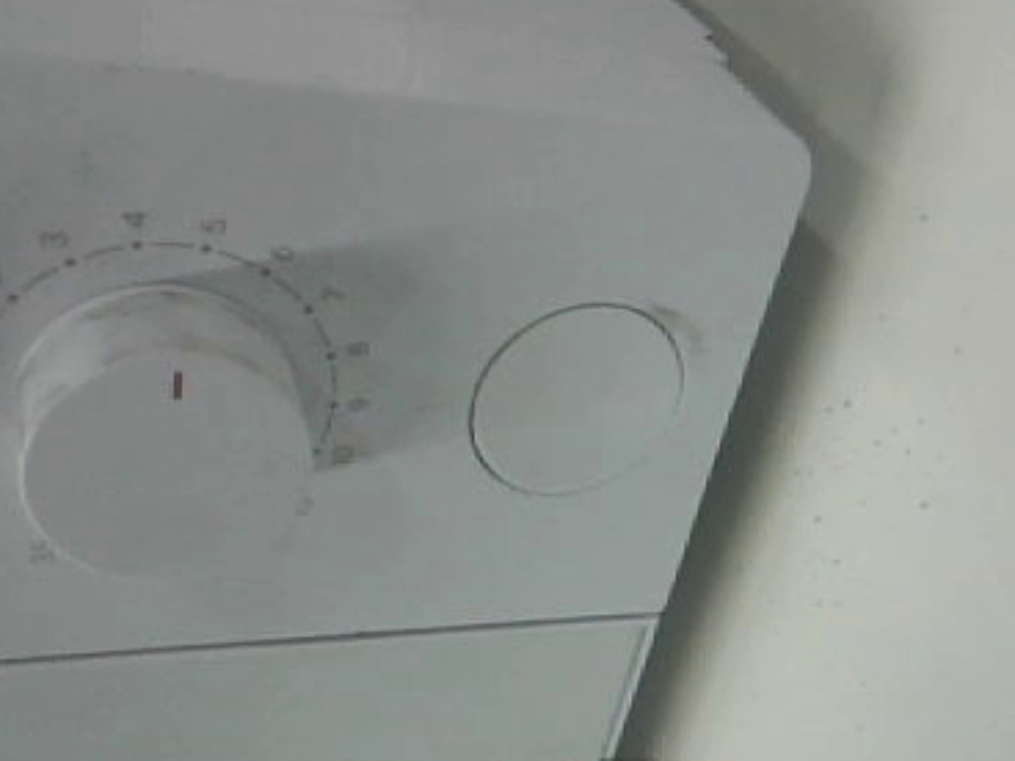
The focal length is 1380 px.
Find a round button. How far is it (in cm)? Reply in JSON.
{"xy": [572, 406], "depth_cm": 21.1}
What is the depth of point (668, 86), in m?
0.20
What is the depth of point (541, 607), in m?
0.23
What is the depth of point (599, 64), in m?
0.20
